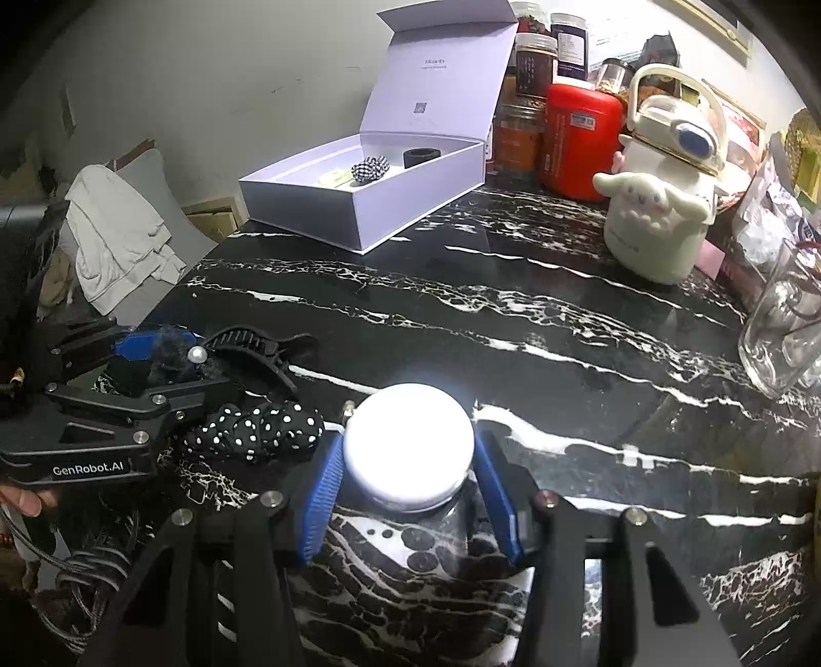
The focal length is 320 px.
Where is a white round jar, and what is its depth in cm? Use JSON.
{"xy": [409, 452], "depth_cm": 10.7}
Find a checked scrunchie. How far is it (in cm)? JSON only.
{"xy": [371, 170], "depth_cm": 35.8}
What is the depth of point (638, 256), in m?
0.199
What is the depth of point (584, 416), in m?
0.146
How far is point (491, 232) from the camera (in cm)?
27.3
